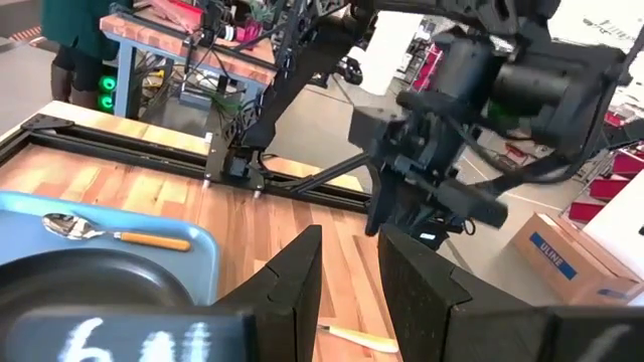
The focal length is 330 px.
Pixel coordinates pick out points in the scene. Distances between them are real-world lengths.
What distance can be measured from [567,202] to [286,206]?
390.9 centimetres

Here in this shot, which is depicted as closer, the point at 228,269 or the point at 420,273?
the point at 420,273

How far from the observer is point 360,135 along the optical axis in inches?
11.34

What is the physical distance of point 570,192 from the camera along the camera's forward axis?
3.499m

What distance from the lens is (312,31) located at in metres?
0.462

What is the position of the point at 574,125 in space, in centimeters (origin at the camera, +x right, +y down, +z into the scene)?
(17.8, -4.2, 22.9)

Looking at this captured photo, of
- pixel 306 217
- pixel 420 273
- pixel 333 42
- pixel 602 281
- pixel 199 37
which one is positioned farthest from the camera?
pixel 602 281

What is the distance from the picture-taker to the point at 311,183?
0.755 m

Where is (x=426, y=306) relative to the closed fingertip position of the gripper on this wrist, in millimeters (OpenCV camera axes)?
(11, 7, -41)

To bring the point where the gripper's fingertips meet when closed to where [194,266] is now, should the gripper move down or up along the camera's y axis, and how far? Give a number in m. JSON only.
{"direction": "down", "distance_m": 0.108}

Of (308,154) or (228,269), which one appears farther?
(308,154)

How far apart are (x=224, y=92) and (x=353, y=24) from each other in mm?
2522

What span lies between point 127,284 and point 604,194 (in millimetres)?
3887

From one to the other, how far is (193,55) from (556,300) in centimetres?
300.6

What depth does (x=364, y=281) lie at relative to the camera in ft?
2.027

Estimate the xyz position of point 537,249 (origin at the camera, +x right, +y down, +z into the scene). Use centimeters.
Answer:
(185.2, 57.2, 280.0)

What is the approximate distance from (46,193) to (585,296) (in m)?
3.222

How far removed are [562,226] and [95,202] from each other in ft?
11.114

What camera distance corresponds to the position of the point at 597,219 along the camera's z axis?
2.821 m

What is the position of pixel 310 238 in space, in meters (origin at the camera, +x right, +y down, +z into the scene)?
(-0.004, 0.015, 0.092)

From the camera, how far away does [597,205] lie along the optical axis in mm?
3061

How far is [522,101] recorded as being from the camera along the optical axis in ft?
0.814

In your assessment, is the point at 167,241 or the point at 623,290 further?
the point at 623,290

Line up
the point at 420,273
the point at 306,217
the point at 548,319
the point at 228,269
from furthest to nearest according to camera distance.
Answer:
the point at 306,217 → the point at 228,269 → the point at 420,273 → the point at 548,319

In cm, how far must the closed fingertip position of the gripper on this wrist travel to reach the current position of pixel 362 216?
71.3

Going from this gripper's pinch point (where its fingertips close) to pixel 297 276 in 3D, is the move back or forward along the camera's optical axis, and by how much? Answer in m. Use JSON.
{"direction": "back", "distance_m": 0.041}

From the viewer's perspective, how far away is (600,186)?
3.087 metres
